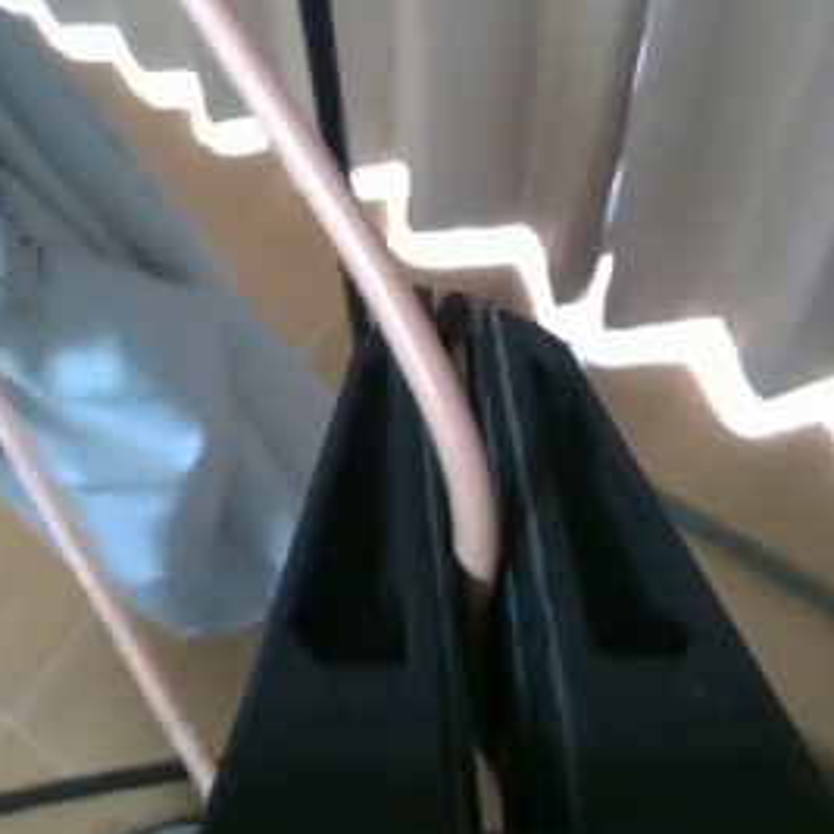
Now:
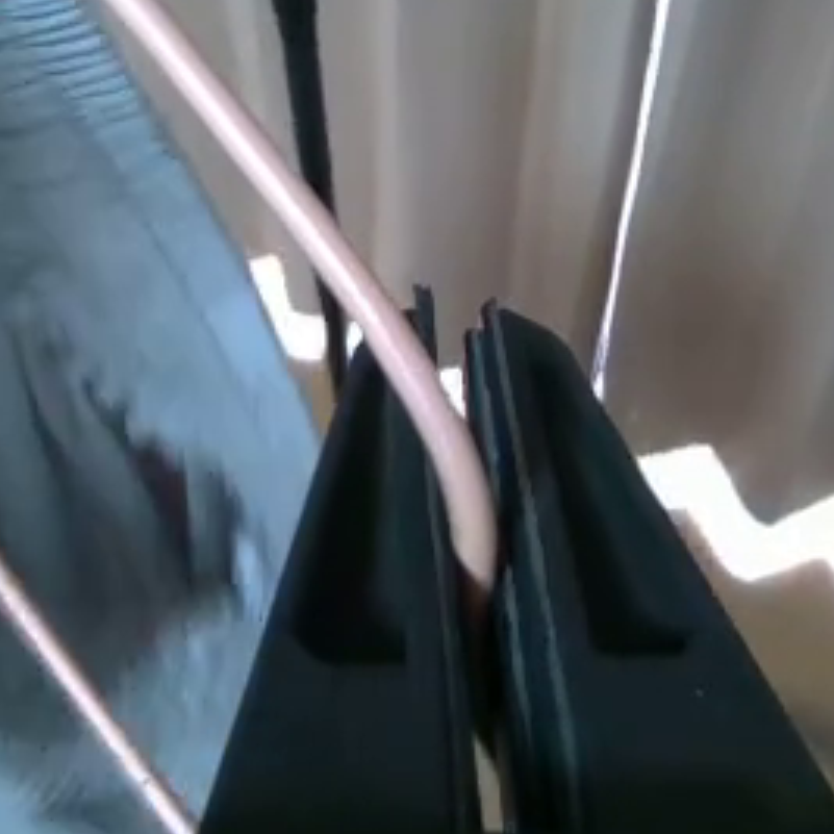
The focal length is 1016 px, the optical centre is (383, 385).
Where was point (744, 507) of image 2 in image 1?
[747, 379]
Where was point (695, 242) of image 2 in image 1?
[709, 101]
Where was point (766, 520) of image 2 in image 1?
[766, 395]
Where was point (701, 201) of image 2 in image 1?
[716, 59]
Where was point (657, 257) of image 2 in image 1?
[671, 117]
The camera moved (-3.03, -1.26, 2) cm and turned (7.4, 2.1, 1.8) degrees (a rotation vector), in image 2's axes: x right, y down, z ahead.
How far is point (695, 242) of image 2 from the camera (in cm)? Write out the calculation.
Same point in image 1: (709, 101)
Lens distortion: small
Corrected for the turn = (709, 101) rotated by (-7.4, -2.1, -1.8) degrees = (653, 231)
Parallax in x = 653 − 695 = -42 px
Pixels from centre = 653 − 383 = 270 px
Depth = (focal length × move right − pixels from centre × move ahead) ÷ parallax = (1016 × (-3.03) − 270 × 2) ÷ (-42) = (-3078.48 − 540) ÷ (-42) = -3618.48 ÷ (-42) = 86.2 cm
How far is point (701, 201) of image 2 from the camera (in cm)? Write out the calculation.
Same point in image 1: (716, 59)
Lens distortion: small
Corrected for the turn = (716, 59) rotated by (-7.4, -2.1, -1.8) degrees = (657, 192)
Parallax in x = 657 − 701 = -44 px
Pixels from centre = 657 − 383 = 274 px
Depth = (focal length × move right − pixels from centre × move ahead) ÷ parallax = (1016 × (-3.03) − 274 × 2) ÷ (-44) = (-3078.48 − 548) ÷ (-44) = -3626.48 ÷ (-44) = 82.4 cm
